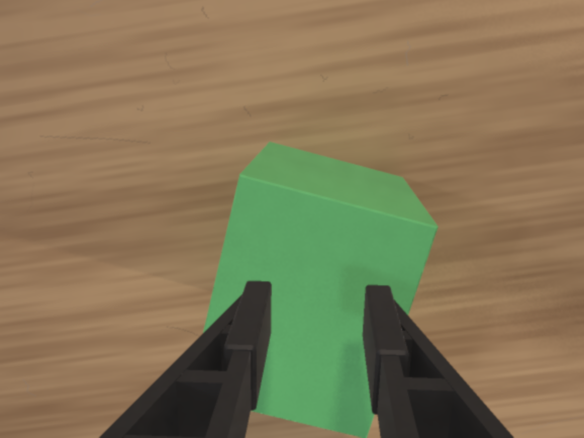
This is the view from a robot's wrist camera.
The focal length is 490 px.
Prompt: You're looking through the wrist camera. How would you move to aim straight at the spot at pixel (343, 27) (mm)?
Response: 7 millimetres right and 57 millimetres up in the gripper's own frame.

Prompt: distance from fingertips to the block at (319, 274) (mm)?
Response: 25 millimetres from the fingertips.

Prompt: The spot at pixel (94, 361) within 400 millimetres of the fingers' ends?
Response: Yes.

